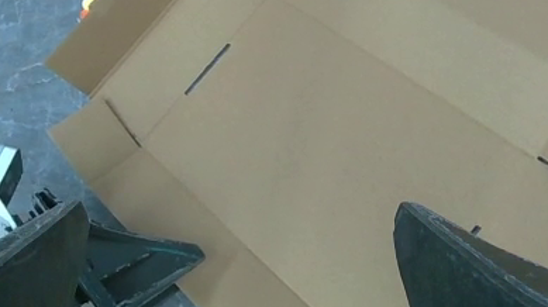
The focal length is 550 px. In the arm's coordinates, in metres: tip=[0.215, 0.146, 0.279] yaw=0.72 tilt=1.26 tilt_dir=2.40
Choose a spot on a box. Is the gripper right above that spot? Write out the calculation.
Box: pixel (290, 83)
Going straight down, the gripper lands at: (367, 301)
Gap right in the picture ~ -0.047 m
Gap up in the picture ~ 0.178 m
Picture right, in the arm's axes = (cos(yaw), sin(yaw)) = (cos(0.72), sin(0.72)) = (0.752, 0.659)
Picture up, in the arm's axes = (-sin(yaw), cos(yaw)) = (-0.659, 0.752)
Move = gap right * picture right + gap up * picture up = -0.047 * (0.752, 0.659) + 0.178 * (-0.659, 0.752) = (-0.153, 0.103) m
Target = tip + move = (0.215, 0.146) + (-0.153, 0.103) = (0.062, 0.249) m
Length of the move = sqrt((-0.153)**2 + 0.103**2) = 0.184 m
Lined up (within 0.02 m)? 0.184 >= 0.02, so no
